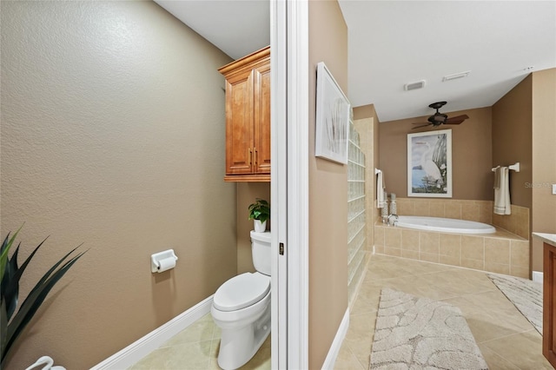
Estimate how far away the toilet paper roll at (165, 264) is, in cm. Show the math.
Edges: (157, 267), (176, 261)
Real size ≈ 14.3 cm
Size in pixels = √((176 - 157)² + (267 - 261)²) = 20 px
Focal length ≈ 210 px
Distance from the camera = focal length × real size / size in pixels = 210 × 14.3 / 20 = 150.2 cm
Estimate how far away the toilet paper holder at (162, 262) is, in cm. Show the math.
Edges: (150, 259), (177, 259)
Real size ≈ 19.7 cm
Size in pixels = 177 - 150 = 27 px
Distance from the camera = focal length × real size / size in pixels = 210 × 19.7 / 27 = 153.2 cm
